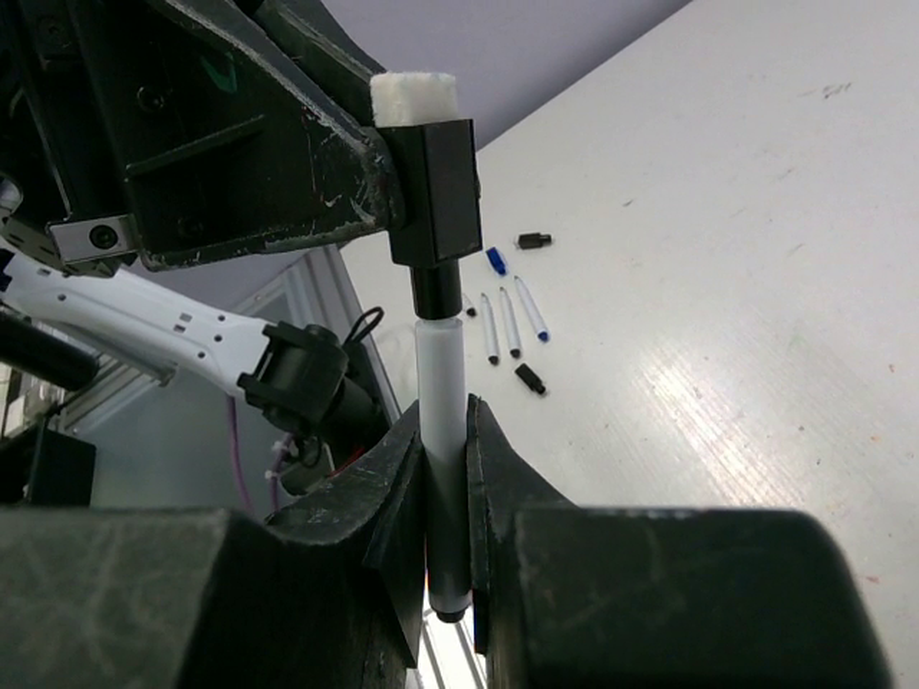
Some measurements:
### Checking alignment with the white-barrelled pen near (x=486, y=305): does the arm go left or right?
Right

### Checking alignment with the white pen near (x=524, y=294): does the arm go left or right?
Right

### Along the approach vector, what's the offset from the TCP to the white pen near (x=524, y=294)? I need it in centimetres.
Around 32.5 cm

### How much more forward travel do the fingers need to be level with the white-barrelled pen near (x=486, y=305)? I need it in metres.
Around 0.328 m

